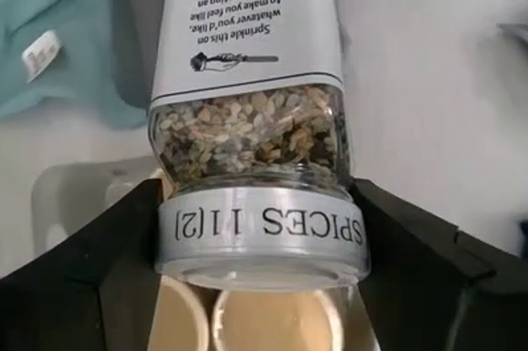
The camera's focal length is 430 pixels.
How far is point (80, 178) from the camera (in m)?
0.355
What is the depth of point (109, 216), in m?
0.082
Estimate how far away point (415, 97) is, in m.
0.293
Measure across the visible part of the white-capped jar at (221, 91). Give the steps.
Real size ≈ 4.1 cm
Edges: (153, 97), (342, 82)
Size in the image = √((342 − 153)² + (97 − 82)²) = 190 px
